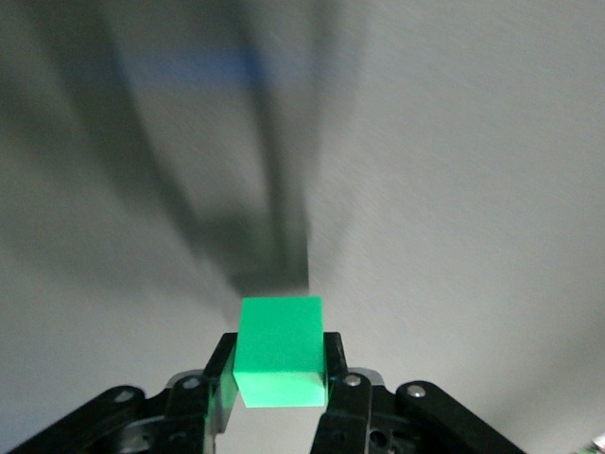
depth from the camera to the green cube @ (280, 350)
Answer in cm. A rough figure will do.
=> 14 cm.
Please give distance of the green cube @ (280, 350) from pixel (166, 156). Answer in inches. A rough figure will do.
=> 3 in.
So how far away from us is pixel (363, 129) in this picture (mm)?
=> 125 mm.
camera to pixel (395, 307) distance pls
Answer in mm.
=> 207 mm.
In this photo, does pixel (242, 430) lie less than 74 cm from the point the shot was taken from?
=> Yes.
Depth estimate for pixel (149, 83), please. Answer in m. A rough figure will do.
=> 0.11 m.
